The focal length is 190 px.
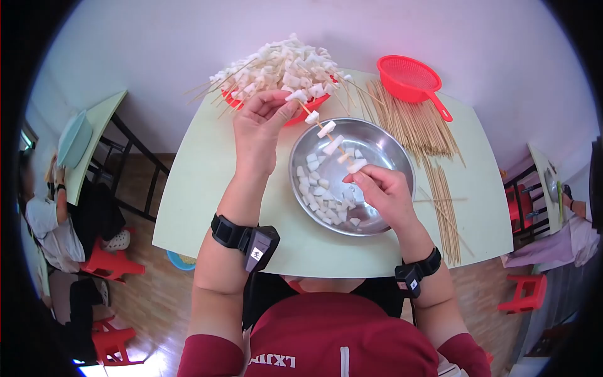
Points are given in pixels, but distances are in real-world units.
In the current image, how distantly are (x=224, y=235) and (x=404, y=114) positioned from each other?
1.617ft

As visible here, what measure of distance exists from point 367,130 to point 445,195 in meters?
0.26

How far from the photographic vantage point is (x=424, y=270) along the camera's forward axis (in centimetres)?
25.7

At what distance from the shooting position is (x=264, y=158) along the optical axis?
229mm

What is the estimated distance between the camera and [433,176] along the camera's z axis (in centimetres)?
40.3

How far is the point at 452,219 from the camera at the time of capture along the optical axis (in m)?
0.36

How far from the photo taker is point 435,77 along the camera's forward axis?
40.2 centimetres

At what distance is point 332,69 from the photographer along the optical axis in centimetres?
33.6

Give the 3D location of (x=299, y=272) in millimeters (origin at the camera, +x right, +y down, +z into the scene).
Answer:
(-22, 152, 311)

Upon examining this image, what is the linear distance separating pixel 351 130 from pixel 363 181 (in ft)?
0.42

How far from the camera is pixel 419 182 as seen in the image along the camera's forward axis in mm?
396

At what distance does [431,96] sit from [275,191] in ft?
1.39

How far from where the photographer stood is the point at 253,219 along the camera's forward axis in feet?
0.84

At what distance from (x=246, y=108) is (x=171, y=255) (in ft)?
3.19

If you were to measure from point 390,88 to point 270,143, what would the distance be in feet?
1.30

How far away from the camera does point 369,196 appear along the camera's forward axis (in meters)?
0.25

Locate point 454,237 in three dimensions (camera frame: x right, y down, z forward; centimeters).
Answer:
(32.8, 12.1, 34.2)

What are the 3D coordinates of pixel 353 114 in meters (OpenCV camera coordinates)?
(0.108, -0.183, 0.470)

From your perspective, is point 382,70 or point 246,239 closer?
point 246,239
